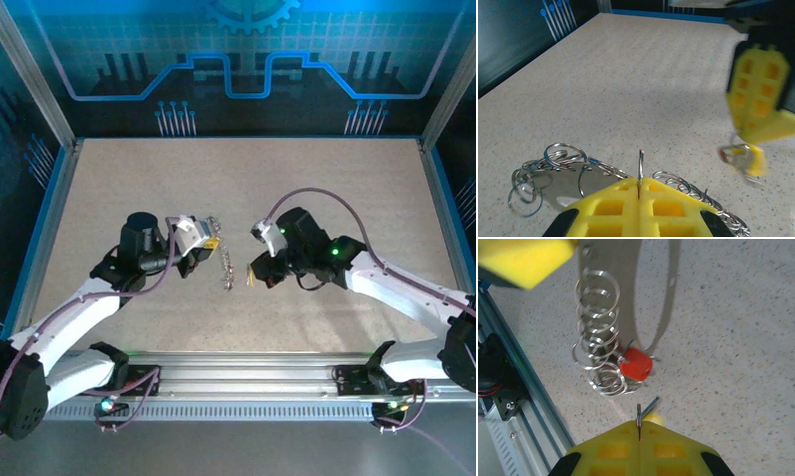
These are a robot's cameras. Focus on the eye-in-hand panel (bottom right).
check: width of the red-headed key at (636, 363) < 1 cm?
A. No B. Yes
A.
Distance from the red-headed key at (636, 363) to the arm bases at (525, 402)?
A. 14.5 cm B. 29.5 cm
B.
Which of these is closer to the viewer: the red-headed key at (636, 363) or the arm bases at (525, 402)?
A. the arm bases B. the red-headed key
B.
